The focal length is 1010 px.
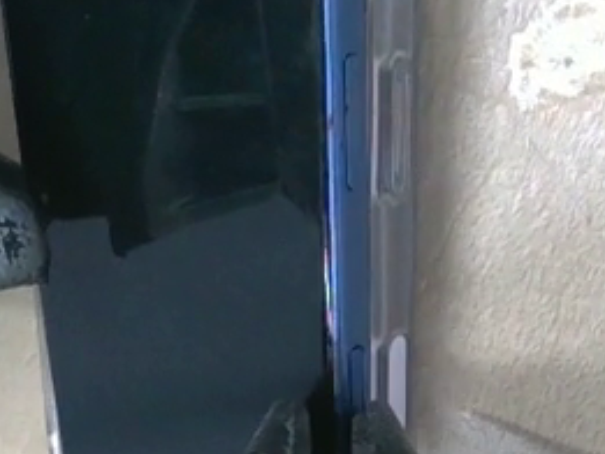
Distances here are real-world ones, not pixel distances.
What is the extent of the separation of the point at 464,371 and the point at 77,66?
7.8 centimetres

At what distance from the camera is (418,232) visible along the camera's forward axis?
154 mm

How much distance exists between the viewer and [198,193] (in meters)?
0.156

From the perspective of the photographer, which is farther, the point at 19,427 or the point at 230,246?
the point at 19,427

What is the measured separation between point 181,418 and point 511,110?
0.074 metres

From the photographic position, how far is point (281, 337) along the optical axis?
153 millimetres

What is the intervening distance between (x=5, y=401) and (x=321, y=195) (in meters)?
0.107

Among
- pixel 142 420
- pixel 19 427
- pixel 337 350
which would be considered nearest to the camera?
pixel 337 350

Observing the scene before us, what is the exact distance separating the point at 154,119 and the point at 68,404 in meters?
0.058

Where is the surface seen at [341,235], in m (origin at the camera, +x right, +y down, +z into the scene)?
(0.006, 0.001, 0.145)

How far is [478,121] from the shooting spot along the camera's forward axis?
0.145 metres

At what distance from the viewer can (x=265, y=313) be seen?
0.153 meters

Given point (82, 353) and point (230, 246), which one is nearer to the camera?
point (230, 246)

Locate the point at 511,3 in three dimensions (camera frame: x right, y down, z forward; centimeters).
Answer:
(2.9, -3.0, 13.9)

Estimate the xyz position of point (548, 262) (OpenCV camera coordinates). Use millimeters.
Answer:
(35, 5, 143)

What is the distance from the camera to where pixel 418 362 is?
6.23 inches

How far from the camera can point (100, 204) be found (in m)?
0.167

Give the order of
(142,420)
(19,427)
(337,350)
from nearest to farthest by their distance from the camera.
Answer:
(337,350) < (142,420) < (19,427)

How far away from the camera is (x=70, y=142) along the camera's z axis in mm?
169

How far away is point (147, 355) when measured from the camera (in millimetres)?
169

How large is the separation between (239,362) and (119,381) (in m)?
0.028

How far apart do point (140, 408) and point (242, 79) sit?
0.061 meters

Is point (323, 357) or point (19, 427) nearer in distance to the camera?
point (323, 357)
